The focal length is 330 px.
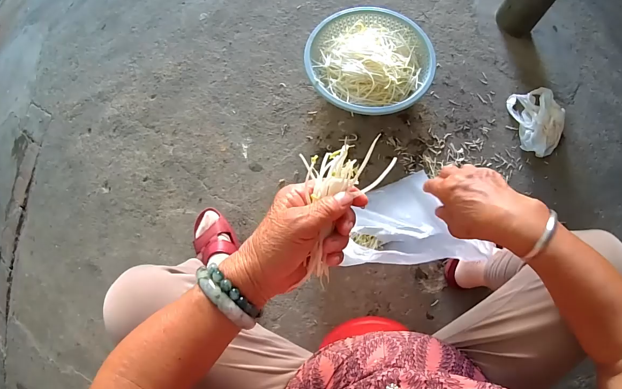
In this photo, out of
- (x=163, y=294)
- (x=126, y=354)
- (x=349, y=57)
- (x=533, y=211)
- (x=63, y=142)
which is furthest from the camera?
(x=63, y=142)

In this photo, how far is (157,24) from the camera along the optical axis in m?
0.92

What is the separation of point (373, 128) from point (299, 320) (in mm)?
478

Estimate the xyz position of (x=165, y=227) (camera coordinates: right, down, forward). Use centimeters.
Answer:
(-38.2, 7.7, 80.2)

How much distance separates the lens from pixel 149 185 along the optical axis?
0.83 m

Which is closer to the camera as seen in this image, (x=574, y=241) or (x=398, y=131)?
(x=574, y=241)

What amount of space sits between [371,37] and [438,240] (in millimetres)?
479

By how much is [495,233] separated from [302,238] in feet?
0.61

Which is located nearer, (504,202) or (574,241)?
(574,241)

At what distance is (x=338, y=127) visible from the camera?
77.5 centimetres

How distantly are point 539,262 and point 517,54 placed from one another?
77.4 cm

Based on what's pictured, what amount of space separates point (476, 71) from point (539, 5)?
0.27 m

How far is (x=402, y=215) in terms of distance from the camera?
641mm

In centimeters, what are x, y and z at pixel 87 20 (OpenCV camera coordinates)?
(-97.2, -80.1, 104.5)

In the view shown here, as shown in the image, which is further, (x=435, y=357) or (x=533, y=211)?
(x=435, y=357)

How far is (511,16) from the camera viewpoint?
0.67 meters

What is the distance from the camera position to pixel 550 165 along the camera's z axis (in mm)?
697

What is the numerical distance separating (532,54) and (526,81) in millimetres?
111

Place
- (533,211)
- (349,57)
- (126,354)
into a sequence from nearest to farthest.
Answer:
(126,354) → (533,211) → (349,57)

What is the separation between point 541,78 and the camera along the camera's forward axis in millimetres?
740

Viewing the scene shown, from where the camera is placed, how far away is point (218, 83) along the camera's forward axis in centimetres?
84.3

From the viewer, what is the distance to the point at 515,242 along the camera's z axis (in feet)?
0.86

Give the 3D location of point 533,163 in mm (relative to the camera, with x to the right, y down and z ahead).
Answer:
(569, -99, 707)
